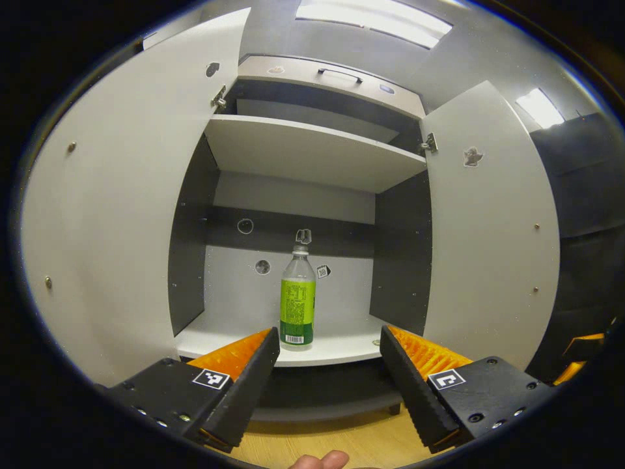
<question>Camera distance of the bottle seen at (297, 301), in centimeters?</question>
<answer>Approximately 31.8 cm.</answer>
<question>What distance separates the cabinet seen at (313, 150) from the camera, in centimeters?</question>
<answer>40.2 cm.</answer>
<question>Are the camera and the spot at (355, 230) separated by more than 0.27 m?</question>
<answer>Yes.</answer>
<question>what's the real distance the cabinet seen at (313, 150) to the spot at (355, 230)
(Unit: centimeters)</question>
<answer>They're about 29.7 cm apart.</answer>
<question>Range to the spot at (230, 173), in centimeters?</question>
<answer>52.1 cm or so.</answer>
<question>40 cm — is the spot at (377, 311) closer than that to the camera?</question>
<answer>No.</answer>
